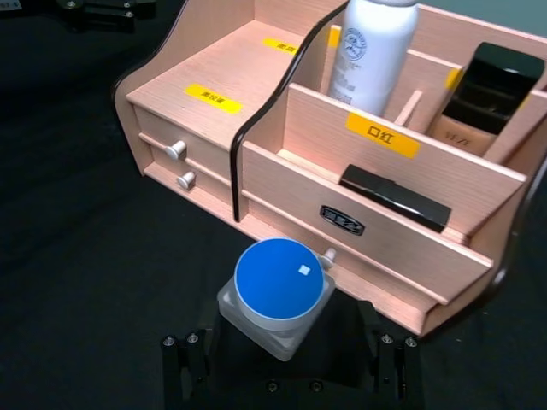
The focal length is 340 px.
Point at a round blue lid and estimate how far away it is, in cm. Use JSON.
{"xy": [277, 287], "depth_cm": 19.6}
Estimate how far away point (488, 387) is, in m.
0.214
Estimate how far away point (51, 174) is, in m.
0.310
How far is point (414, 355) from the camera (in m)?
0.129
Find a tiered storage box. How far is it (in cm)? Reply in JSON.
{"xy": [239, 68], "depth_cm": 28.7}
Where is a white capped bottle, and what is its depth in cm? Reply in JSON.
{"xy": [372, 50], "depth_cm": 19.9}
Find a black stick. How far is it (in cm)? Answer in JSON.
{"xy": [393, 197], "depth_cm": 23.0}
